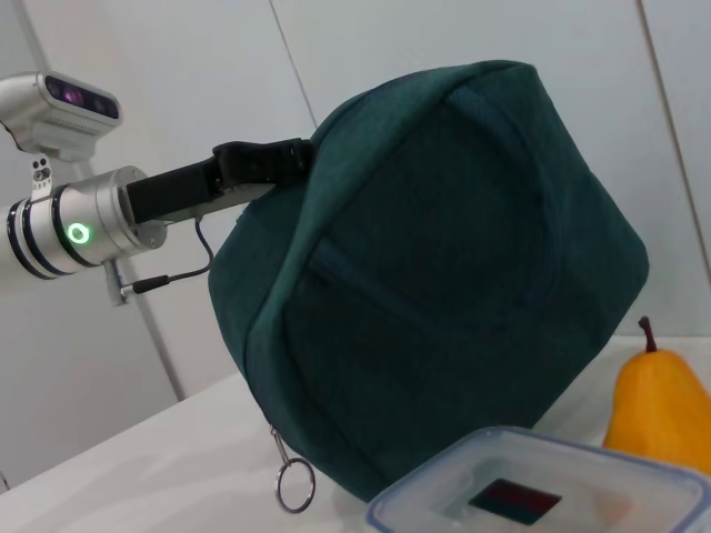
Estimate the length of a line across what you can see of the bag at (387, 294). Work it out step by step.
Actual size ≈ 21.1 cm
Endpoints: (248, 382), (590, 169)
Size in pixels = √((590 - 248)² + (382 - 169)²) = 403 px
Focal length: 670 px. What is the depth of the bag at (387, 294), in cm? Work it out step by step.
Depth = focal length × actual size / size in pixels = 670 × 21.1 / 403 = 35.1 cm
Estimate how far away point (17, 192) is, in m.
1.150
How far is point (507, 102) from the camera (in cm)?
32.0
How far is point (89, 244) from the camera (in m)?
0.420
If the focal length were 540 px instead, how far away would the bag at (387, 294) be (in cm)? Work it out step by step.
Depth = focal length × actual size / size in pixels = 540 × 21.1 / 403 = 28.3 cm
